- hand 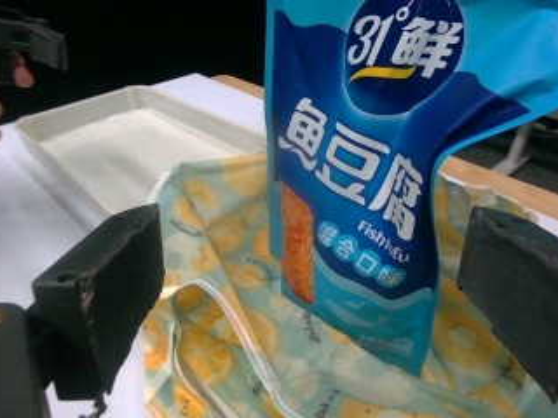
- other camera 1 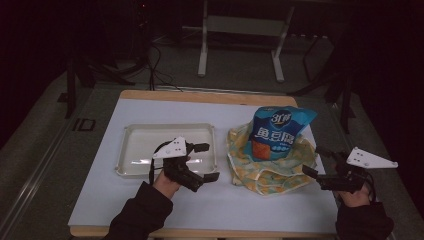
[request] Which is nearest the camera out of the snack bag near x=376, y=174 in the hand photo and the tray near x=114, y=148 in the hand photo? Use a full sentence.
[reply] Between the snack bag near x=376, y=174 in the hand photo and the tray near x=114, y=148 in the hand photo, the one that comes first in depth is the snack bag.
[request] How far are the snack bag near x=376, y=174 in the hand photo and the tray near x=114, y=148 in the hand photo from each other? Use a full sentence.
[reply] The real-world distance between the snack bag near x=376, y=174 in the hand photo and the tray near x=114, y=148 in the hand photo is approximately 43.4 cm.
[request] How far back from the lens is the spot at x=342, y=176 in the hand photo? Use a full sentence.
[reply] The depth of the spot at x=342, y=176 in the hand photo is 21.2 cm.
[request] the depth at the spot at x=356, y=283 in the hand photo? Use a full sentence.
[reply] Looking through the camera, the spot at x=356, y=283 in the hand photo is about 21.5 cm away.
